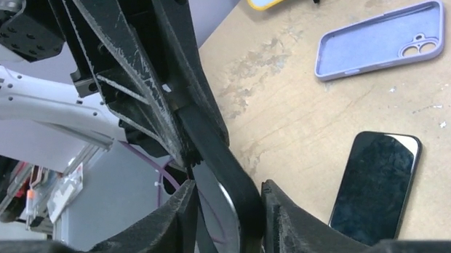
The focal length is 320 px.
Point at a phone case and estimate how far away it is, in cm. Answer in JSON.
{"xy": [397, 38], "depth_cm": 37.6}
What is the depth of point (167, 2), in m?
0.157
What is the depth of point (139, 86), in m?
0.156
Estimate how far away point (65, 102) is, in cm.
43.2
